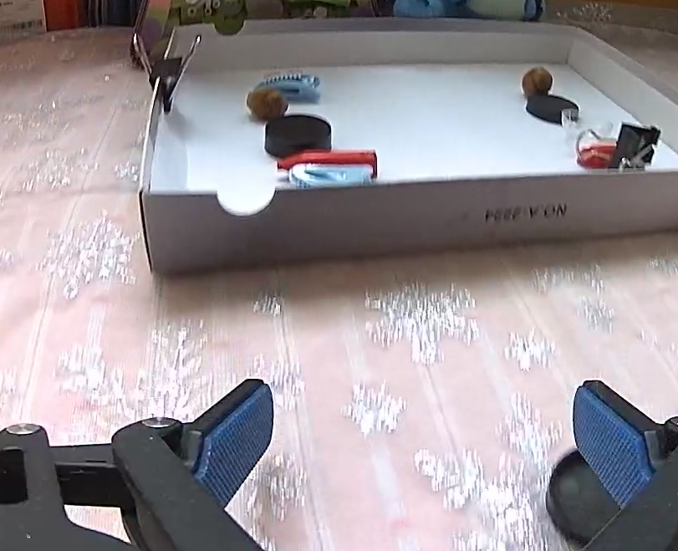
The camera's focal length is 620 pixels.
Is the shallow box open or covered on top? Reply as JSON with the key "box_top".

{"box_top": "open"}

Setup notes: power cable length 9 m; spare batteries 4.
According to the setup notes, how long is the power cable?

9 m

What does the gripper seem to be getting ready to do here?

Pick up or sort small objects

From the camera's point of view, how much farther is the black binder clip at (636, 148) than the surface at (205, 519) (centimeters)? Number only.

20.6

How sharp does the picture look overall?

It is somewhat soft and grainy, with little fine detail on the small objects.

